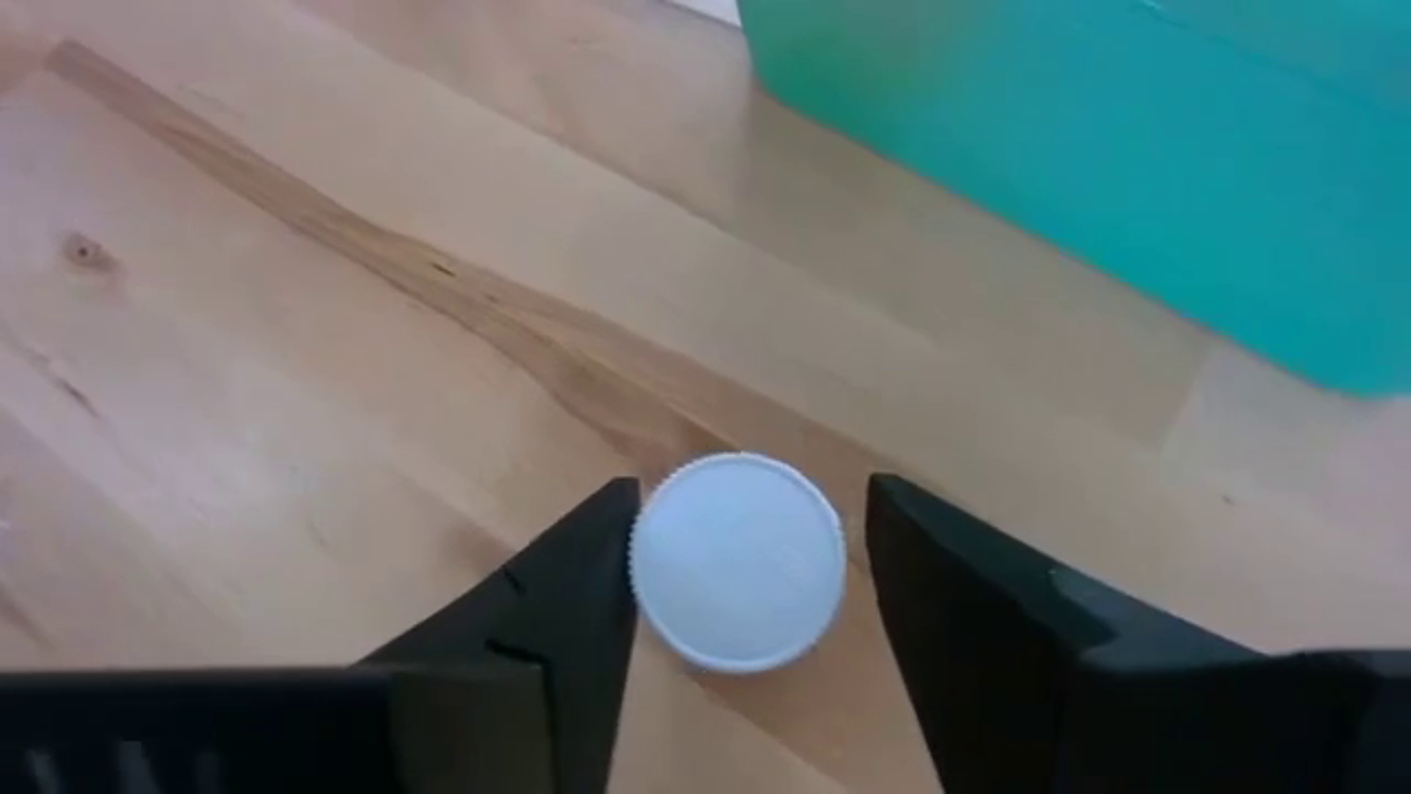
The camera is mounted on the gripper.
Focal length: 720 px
grip width for the medicine bottle:
2.8 cm
the medicine bottle distance from viewpoint:
8.9 cm
